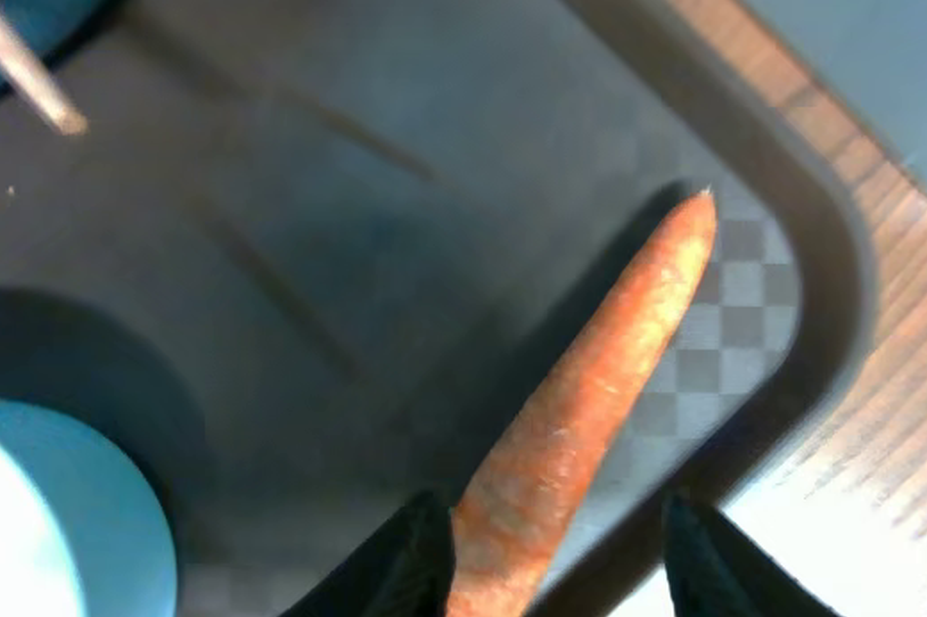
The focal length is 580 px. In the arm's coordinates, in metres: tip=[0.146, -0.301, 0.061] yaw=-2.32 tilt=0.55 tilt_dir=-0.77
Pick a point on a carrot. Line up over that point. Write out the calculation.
Carrot: at (530, 484)
Where the gripper would land: (544, 473)
Offset right in the picture ≈ -0.003 m
Offset up in the picture ≈ -0.003 m
Picture right, in the arm's axes = (cos(yaw), sin(yaw)) = (cos(-2.32), sin(-2.32)) = (-0.681, -0.732)
Picture up, in the arm's axes = (-sin(yaw), cos(yaw)) = (0.732, -0.681)
Move = offset right × picture right + offset up × picture up = -0.003 × (-0.681, -0.732) + (-0.003) × (0.732, -0.681) = (0.000, 0.004) m
Goal = tip + move = (0.146, -0.301) + (0.000, 0.004) = (0.146, -0.297) m
Length of the move = √(0.000² + 0.004²) = 0.004 m
Lined up already (within 0.02 m)? 0.004 < 0.02, so yes
